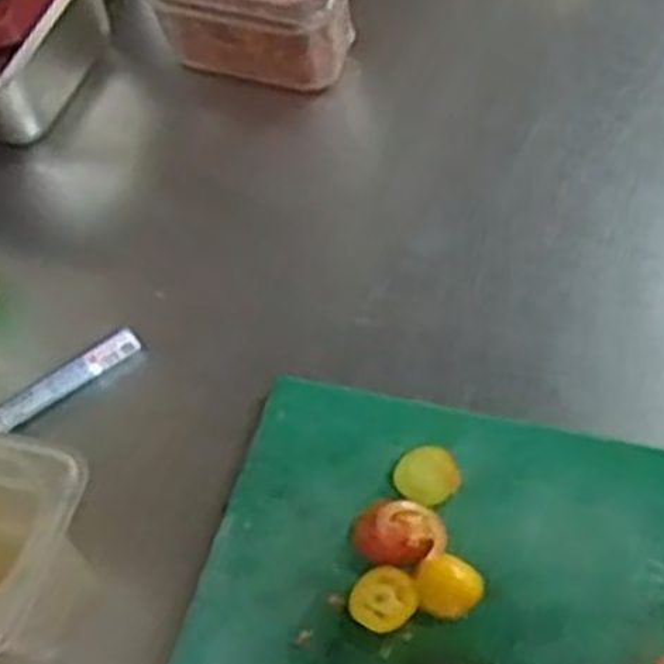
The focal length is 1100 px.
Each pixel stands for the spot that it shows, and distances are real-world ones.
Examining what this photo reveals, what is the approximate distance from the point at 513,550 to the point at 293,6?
14.77 inches

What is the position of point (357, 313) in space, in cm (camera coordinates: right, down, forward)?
(1.7, -1.1, 69.7)

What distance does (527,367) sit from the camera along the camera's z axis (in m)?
0.649

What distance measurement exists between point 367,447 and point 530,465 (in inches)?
3.64

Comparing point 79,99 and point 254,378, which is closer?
point 254,378

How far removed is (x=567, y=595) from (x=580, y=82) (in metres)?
0.399

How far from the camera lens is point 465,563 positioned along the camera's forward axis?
1.886 ft

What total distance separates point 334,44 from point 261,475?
323 mm

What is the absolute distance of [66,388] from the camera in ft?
2.228

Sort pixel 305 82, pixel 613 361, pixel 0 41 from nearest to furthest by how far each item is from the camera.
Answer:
pixel 613 361, pixel 0 41, pixel 305 82

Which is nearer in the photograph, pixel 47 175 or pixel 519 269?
pixel 519 269

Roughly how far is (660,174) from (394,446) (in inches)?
10.72

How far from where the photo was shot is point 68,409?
678 mm

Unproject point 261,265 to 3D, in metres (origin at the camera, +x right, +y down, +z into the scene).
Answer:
(-0.045, -0.043, 0.734)

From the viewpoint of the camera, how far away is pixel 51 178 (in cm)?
82.2

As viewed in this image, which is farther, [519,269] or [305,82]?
[305,82]

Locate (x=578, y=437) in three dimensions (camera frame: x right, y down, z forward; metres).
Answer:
(0.140, 0.060, 0.614)

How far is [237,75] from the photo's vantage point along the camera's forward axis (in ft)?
2.662

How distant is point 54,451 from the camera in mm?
549

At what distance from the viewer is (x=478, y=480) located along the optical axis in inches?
23.84

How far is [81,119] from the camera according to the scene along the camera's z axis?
0.849m

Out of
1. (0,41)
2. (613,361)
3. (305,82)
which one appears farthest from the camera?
(305,82)
